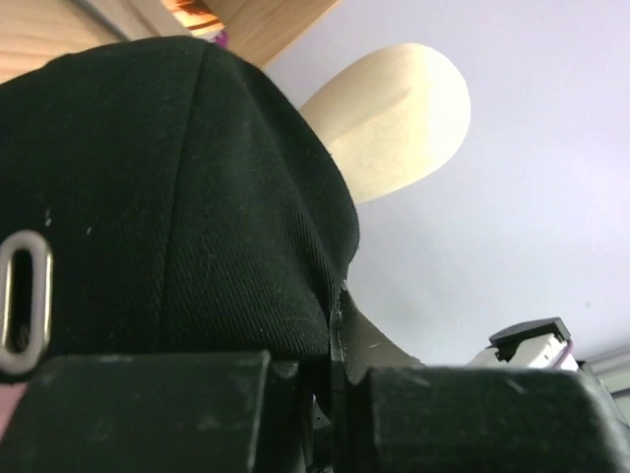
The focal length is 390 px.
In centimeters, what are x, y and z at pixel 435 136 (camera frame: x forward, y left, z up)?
(38.9, -11.7, 10.2)

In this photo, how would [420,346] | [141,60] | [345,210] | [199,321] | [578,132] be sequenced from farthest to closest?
1. [420,346]
2. [578,132]
3. [345,210]
4. [141,60]
5. [199,321]

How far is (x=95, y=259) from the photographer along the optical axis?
0.08 metres

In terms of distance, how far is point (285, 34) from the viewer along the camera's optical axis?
0.47 meters

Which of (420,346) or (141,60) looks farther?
(420,346)

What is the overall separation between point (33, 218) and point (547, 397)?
3.65 inches

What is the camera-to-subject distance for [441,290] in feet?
2.60

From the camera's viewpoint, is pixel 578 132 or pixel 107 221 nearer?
pixel 107 221

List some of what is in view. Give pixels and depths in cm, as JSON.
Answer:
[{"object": "fabric", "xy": [236, 227], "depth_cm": 8.2}]

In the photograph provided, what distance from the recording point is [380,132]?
14.69 inches

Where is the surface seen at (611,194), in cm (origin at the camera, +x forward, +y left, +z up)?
(65.2, -50.1, 7.3)

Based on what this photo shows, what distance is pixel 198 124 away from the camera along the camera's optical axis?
3.55 inches

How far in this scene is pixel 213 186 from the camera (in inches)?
3.30

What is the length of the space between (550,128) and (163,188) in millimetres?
727

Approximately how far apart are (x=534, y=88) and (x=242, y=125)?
68.9 centimetres

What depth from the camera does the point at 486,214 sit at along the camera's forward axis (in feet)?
2.37

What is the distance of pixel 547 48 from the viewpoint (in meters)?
0.61

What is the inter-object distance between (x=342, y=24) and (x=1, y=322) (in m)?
0.72
